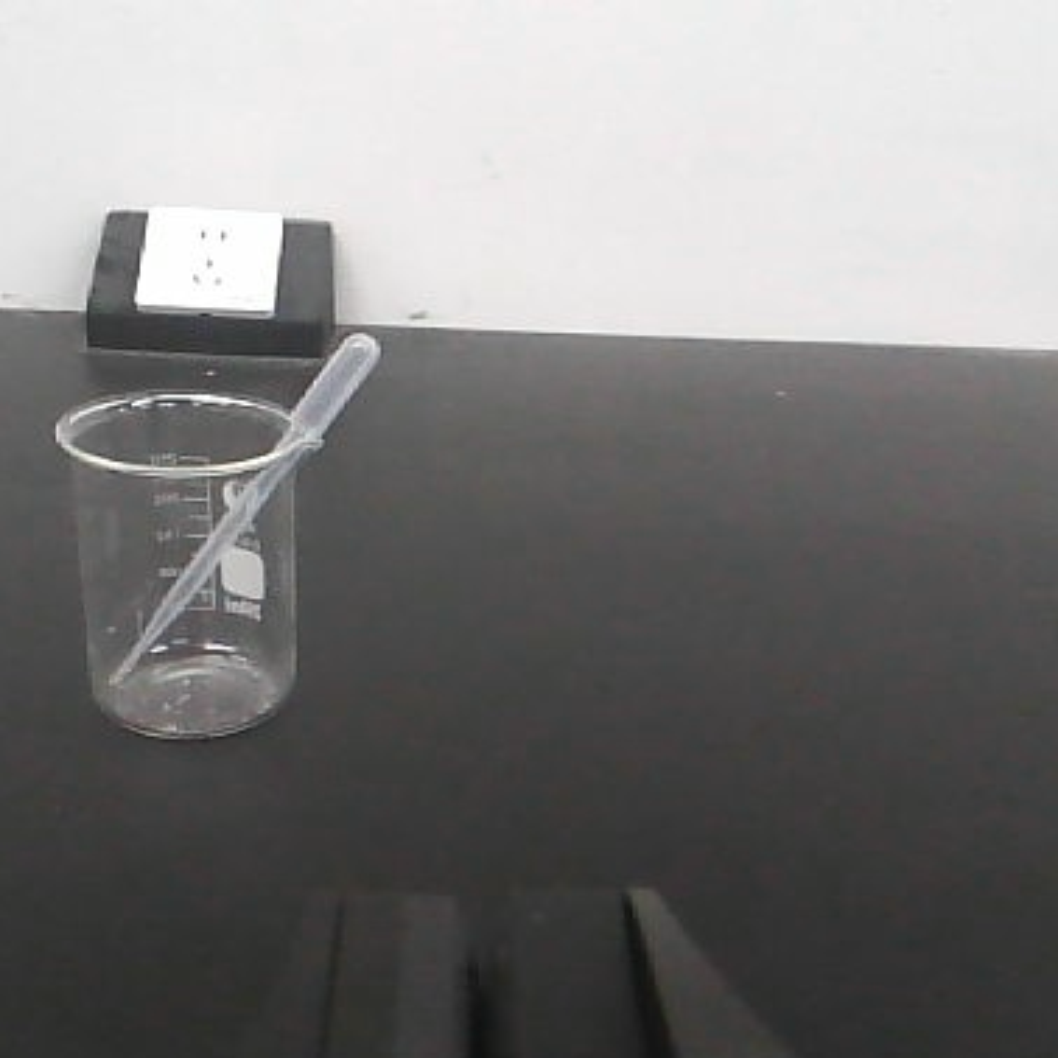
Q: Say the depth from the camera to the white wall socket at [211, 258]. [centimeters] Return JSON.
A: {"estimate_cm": 86.4}
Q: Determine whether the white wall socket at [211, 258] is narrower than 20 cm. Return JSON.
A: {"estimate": true}
